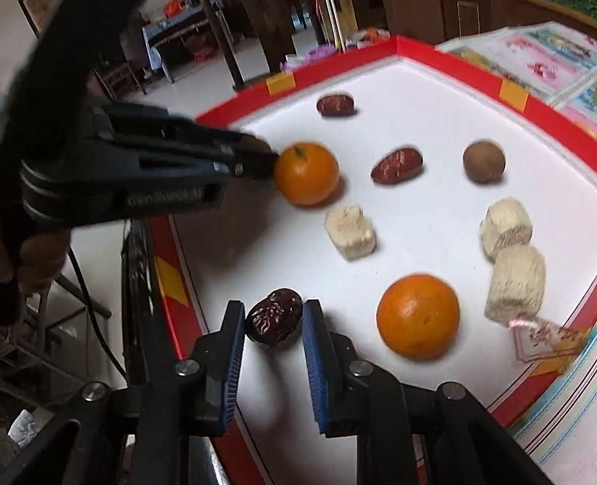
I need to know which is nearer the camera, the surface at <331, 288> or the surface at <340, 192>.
surface at <331, 288>
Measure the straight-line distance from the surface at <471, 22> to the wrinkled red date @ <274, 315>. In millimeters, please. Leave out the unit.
1555
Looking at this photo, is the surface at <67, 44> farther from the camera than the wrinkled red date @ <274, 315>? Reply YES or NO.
NO
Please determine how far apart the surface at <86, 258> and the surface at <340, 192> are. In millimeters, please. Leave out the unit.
1719
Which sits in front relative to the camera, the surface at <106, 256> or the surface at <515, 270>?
surface at <515, 270>
